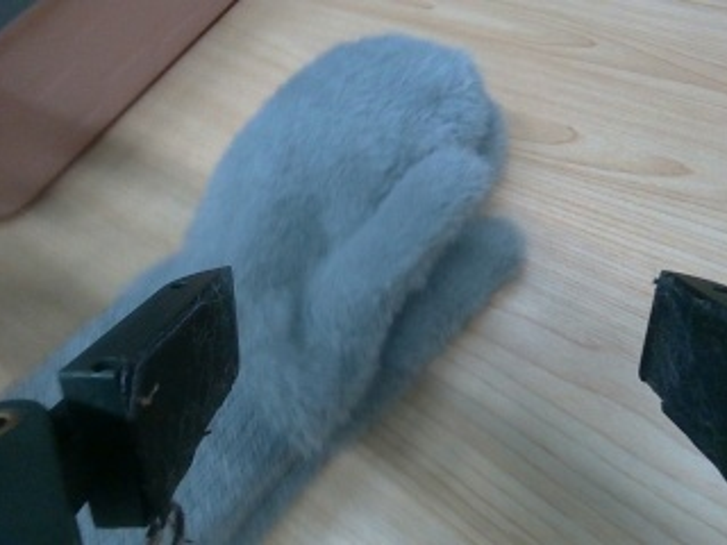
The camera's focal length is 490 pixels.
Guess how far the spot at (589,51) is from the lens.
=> Depth: 25.3 cm.
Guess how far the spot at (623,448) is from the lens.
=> Depth: 16.4 cm.
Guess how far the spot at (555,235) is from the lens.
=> Depth: 20.7 cm.
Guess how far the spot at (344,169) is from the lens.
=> Depth: 17.7 cm.
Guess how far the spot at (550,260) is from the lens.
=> Depth: 20.2 cm.
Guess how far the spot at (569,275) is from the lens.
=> Depth: 19.7 cm.
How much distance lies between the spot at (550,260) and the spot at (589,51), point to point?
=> 12.9 cm or so.
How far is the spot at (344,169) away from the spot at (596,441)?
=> Around 13.1 cm, point to point.
